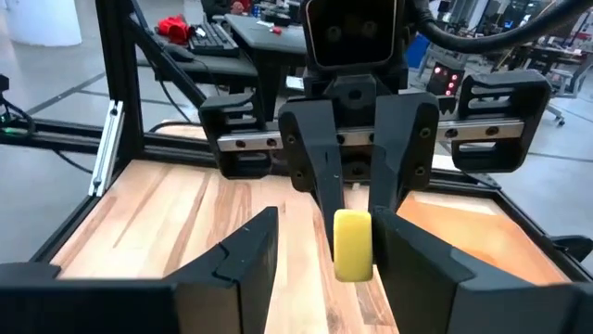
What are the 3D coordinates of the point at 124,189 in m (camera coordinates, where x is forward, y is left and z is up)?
(0.473, 0.272, -0.034)

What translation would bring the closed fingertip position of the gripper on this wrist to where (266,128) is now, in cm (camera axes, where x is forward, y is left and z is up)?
(8.0, 3.0, 4.3)

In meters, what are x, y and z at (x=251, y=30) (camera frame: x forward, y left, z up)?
(1.086, 0.164, 0.500)

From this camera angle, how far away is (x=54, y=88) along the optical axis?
105.08 inches

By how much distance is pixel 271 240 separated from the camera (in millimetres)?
90

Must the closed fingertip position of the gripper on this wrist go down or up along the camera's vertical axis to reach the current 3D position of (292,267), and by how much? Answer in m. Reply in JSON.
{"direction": "down", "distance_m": 0.113}

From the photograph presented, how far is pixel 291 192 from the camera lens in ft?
1.77

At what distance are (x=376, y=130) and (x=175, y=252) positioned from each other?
337 mm

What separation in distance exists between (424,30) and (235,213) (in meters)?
0.38

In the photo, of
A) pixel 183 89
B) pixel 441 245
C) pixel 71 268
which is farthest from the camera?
pixel 183 89

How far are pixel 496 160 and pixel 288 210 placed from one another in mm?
358

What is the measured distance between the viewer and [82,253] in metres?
0.36

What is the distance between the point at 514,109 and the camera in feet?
0.52

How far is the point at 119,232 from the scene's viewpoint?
398 mm

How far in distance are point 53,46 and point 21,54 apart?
0.36 m

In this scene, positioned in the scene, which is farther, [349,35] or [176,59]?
[176,59]

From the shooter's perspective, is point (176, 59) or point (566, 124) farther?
point (566, 124)

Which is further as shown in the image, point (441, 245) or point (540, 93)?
point (540, 93)

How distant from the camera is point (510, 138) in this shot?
16.6 centimetres

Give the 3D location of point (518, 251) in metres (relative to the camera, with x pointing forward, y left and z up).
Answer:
(0.487, -0.361, -0.136)

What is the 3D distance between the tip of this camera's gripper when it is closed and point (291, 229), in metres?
0.36

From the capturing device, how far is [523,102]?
15.5 centimetres

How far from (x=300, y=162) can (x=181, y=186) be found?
388 mm

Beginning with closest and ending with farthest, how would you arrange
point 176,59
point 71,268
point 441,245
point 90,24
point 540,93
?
point 441,245 → point 540,93 → point 71,268 → point 176,59 → point 90,24

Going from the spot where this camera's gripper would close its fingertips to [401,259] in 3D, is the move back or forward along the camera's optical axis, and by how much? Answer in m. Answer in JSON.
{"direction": "back", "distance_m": 0.029}

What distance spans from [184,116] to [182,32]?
54.6 centimetres

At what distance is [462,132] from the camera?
0.531 ft
